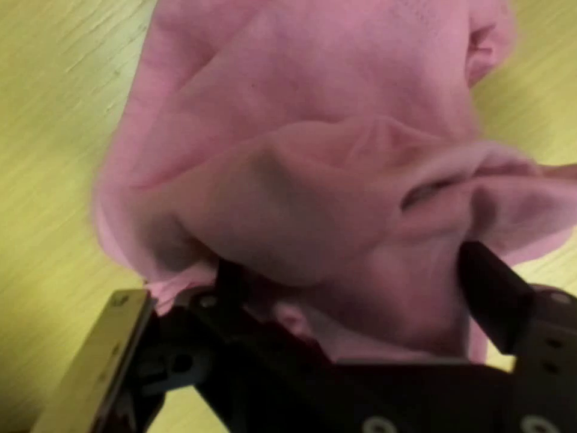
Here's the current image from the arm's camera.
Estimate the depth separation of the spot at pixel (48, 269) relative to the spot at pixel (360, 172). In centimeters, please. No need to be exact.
6 cm
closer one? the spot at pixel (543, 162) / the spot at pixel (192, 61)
the spot at pixel (192, 61)
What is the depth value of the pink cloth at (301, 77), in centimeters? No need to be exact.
17 cm
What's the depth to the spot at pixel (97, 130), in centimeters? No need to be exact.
19 cm
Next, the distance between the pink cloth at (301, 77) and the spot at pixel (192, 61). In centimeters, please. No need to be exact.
4 cm
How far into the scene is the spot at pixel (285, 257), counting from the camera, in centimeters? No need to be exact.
14 cm
